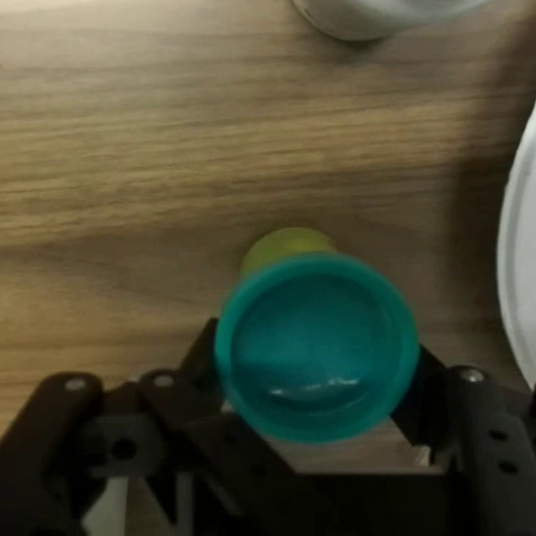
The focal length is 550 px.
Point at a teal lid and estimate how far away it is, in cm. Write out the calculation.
Location: (316, 332)
Edge pixels: (293, 257), (339, 438)
Size in the image = √((339 - 293)² + (438 - 257)²) = 187 px
Real size ≈ 4.7 cm
Depth = focal length · real size / size in the image = 550 · 4.7 / 187 = 13.8 cm
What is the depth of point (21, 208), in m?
0.19
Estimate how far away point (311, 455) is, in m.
0.22
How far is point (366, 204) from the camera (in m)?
0.18
